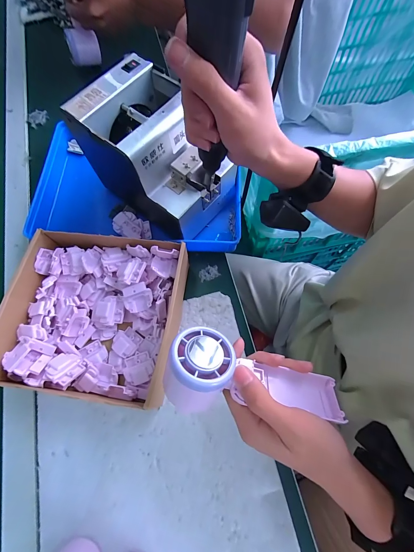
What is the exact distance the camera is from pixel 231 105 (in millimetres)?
186

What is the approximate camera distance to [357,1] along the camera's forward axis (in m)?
0.577

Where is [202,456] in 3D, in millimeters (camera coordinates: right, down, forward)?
(-5, 214, 302)

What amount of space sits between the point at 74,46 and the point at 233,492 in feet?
2.595

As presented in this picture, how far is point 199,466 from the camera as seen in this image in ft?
0.974

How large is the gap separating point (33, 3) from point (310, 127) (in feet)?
2.574

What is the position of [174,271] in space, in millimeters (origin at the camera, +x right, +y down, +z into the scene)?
(-42, -5, 327)

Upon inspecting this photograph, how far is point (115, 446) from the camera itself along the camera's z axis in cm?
30.6

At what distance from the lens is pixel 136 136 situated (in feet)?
0.905

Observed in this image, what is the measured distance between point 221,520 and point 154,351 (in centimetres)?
19.6

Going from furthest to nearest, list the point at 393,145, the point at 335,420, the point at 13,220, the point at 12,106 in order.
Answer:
the point at 12,106 > the point at 13,220 > the point at 393,145 > the point at 335,420

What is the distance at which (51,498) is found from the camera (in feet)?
0.950

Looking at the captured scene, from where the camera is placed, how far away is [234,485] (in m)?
0.291

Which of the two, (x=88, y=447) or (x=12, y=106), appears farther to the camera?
(x=12, y=106)

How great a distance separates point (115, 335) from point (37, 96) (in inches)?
21.60

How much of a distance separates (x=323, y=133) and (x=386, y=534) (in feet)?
3.000

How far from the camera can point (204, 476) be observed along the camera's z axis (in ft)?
0.960

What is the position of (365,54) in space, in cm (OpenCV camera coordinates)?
(43.7, -61.0, 69.8)

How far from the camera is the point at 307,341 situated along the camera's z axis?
437 mm

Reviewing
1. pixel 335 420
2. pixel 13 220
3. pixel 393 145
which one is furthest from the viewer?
pixel 13 220

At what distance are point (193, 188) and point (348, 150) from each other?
237 mm

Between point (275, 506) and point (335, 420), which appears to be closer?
point (335, 420)

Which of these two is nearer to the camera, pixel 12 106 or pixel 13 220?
pixel 13 220
